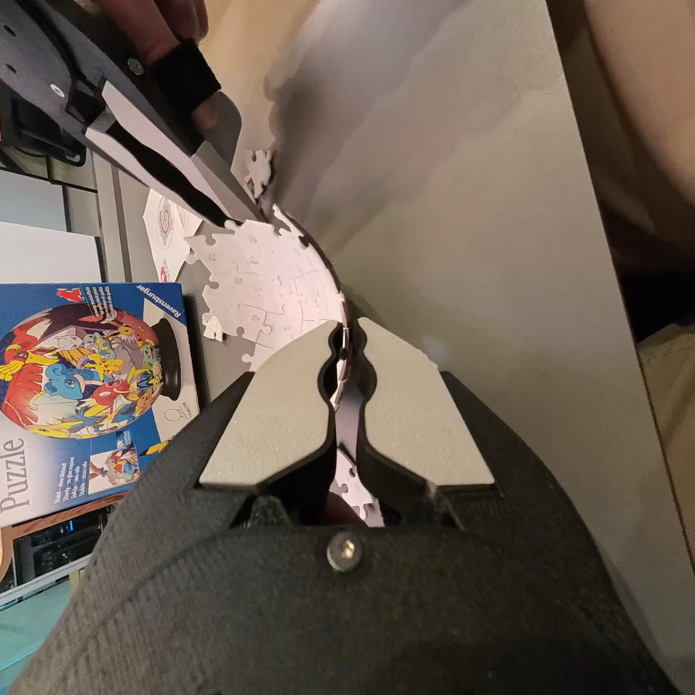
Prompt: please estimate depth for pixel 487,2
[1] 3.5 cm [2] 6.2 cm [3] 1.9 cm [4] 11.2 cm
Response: 4

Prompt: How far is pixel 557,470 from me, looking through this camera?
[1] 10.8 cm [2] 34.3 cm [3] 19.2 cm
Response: 1

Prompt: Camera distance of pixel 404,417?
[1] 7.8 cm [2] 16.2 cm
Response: 1

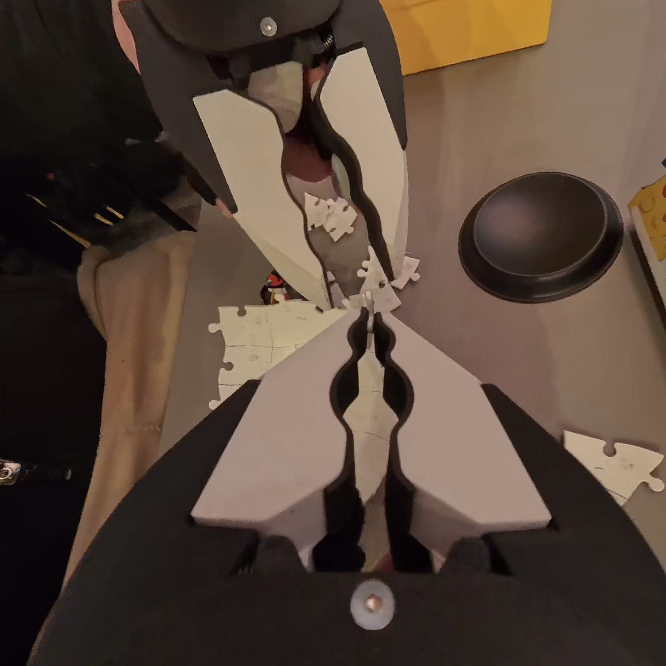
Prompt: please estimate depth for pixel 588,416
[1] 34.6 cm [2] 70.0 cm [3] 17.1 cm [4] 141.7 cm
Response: 3

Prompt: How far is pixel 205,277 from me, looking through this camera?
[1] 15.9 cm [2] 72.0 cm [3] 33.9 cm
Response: 3

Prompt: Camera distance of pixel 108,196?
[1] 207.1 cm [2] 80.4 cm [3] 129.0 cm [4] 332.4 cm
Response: 3

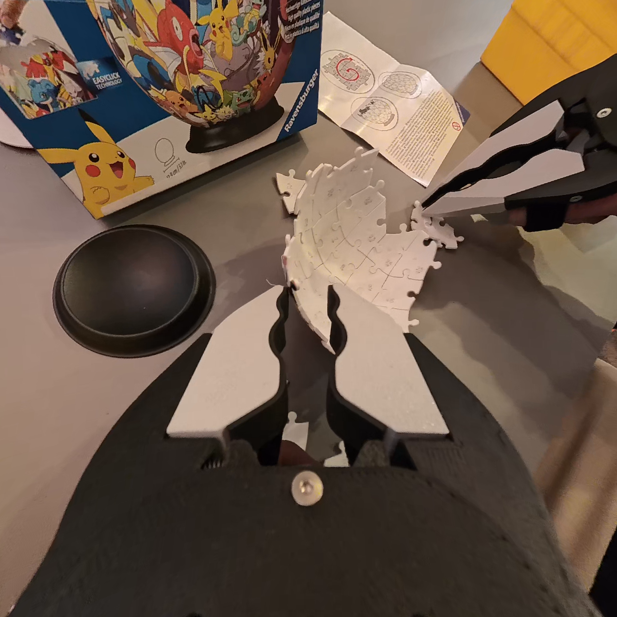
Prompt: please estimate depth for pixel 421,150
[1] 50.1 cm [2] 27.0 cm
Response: 2

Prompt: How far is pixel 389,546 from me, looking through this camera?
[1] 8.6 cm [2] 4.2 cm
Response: 2

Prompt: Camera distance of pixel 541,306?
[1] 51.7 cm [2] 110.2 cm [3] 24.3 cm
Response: 3

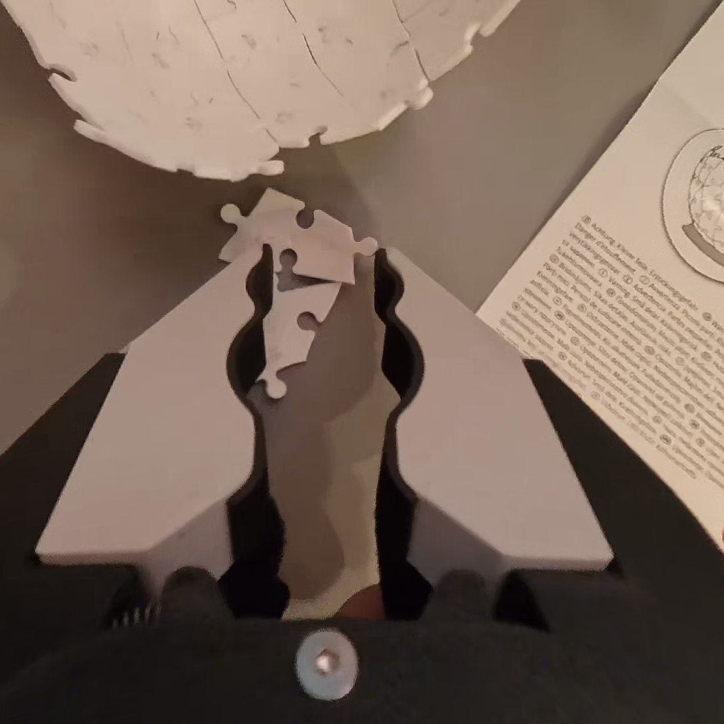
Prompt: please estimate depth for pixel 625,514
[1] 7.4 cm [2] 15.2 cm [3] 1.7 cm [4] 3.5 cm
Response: 1

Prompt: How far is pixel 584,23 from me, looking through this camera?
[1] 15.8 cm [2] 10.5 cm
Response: 1

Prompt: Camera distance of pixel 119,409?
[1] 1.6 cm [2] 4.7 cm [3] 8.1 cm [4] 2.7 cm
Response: 3

